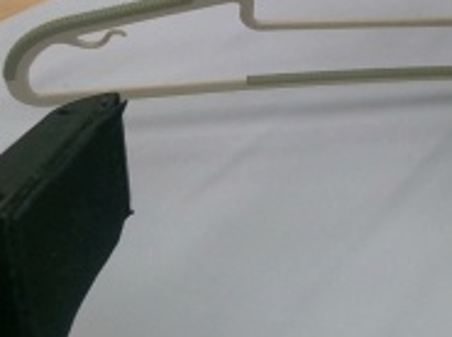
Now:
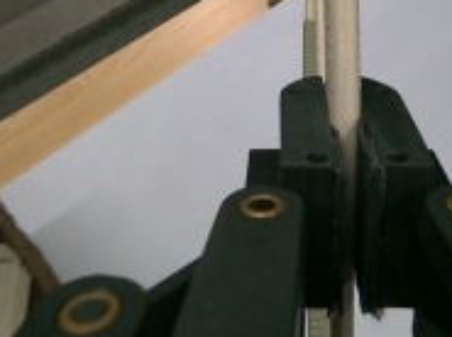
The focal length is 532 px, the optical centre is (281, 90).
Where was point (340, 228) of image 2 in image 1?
on the gripper
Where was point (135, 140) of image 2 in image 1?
out of view
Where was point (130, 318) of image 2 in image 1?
on the gripper
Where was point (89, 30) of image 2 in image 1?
hidden
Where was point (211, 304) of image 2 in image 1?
on the gripper
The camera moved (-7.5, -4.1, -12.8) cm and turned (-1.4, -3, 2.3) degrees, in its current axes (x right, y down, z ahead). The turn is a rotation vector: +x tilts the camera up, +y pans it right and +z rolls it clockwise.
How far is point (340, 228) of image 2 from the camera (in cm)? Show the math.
Match in image 1: it moves with the camera, so can't triangulate
Estimated depth ~ 8.2 cm
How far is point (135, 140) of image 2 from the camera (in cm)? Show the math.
Match in image 1: out of view, so can't triangulate
Estimated depth ~ 47.9 cm
